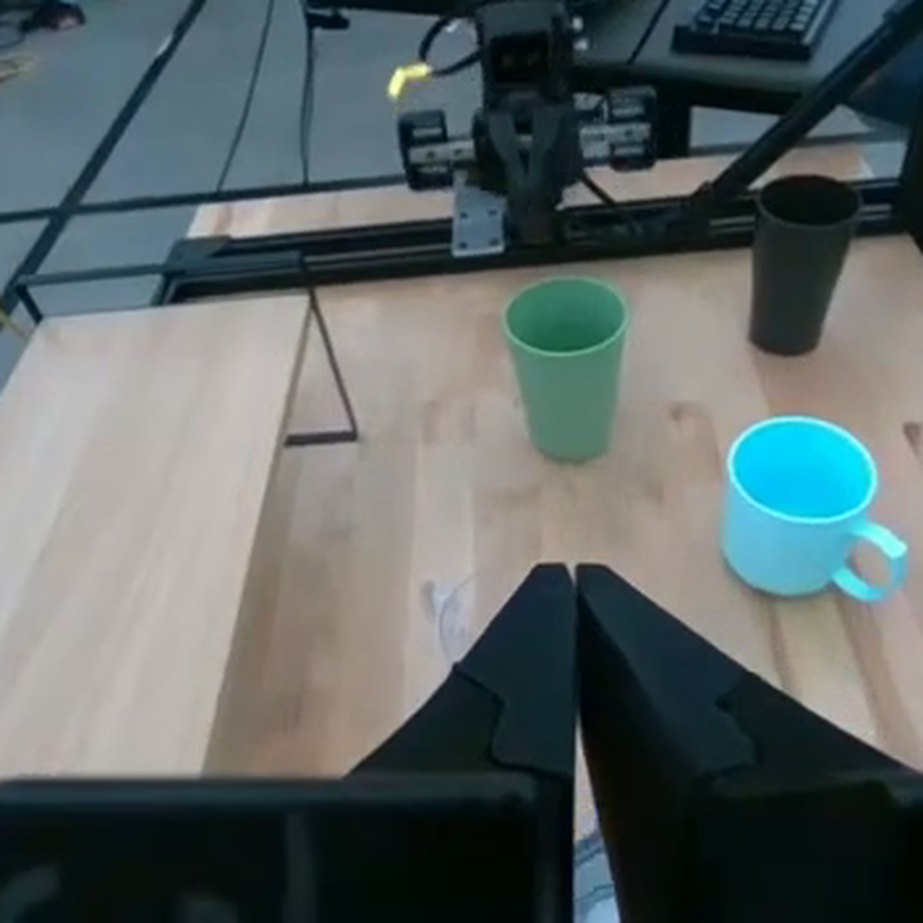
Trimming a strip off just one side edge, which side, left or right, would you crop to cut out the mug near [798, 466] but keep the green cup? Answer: right
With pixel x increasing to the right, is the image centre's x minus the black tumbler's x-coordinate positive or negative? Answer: negative
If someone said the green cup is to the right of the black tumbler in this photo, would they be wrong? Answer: yes
